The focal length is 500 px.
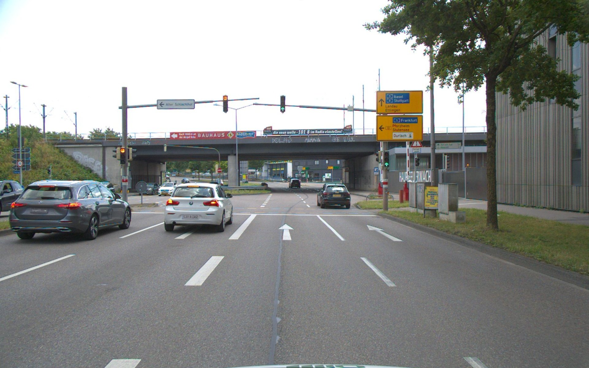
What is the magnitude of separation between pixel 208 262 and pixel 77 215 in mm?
4534

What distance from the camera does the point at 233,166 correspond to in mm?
68862

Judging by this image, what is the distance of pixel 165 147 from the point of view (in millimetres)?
62886

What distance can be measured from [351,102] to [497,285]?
20.0m

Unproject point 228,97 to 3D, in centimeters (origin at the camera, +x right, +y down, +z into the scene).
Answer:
(-376, -422, 2615)

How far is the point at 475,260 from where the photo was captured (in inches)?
392

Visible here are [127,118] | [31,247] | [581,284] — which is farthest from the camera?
[127,118]

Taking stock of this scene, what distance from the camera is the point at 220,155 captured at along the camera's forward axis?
73.8m

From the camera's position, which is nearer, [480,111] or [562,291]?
[562,291]

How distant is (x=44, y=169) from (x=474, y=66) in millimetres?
61861

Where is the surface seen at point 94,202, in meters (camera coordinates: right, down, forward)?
(-5.33, 0.54, 12.89)

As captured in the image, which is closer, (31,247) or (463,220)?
(31,247)

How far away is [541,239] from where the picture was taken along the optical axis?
1230 centimetres

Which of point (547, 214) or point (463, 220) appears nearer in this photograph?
point (463, 220)

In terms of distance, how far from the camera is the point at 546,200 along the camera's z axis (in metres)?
24.2

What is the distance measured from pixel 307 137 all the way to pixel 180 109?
41.1 meters

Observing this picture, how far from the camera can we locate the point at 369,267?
29.7ft

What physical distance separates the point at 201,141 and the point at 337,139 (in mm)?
18588

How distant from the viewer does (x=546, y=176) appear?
79.5 ft

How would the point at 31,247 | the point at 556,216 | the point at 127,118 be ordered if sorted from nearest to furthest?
the point at 31,247 → the point at 556,216 → the point at 127,118

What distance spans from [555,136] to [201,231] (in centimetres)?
1765

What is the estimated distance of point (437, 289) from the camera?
7221 mm

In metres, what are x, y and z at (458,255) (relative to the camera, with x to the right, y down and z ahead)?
(3.40, 1.53, 10.61)
